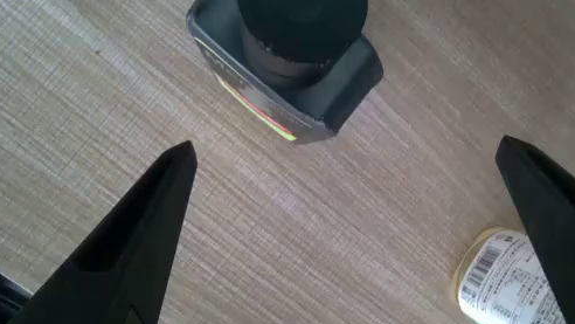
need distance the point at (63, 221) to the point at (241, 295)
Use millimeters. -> 113
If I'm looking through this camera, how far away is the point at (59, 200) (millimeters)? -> 228
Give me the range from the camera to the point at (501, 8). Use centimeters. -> 25.8
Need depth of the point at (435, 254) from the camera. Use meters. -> 0.254
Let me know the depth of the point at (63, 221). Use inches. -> 9.0
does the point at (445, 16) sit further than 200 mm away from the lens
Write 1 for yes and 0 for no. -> 1
